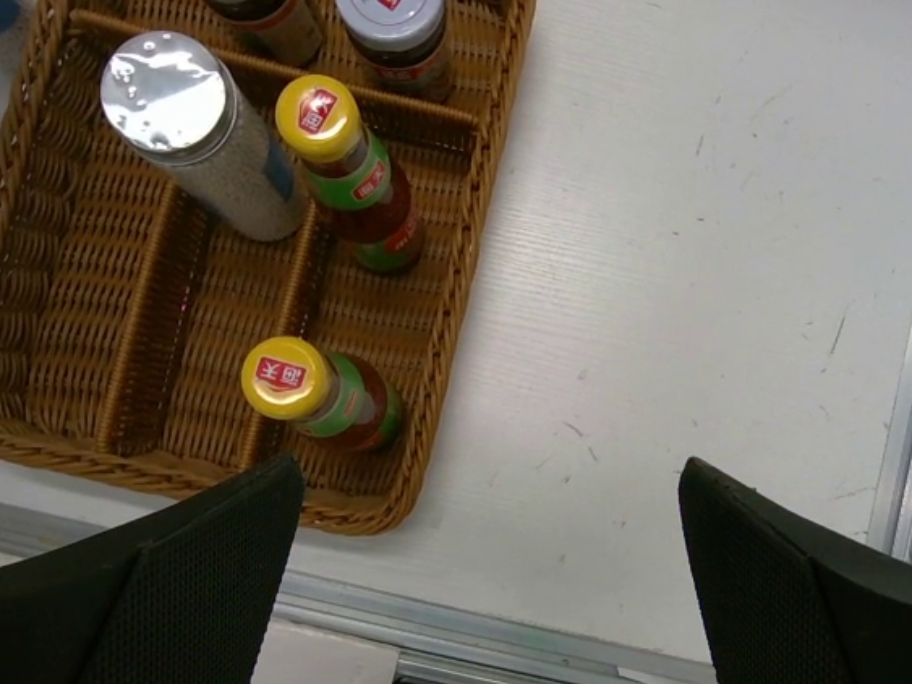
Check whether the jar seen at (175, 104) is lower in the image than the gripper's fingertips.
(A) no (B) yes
(A) no
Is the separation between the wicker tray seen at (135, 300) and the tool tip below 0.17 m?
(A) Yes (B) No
(B) No
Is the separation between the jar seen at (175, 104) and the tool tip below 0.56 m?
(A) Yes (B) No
(A) Yes
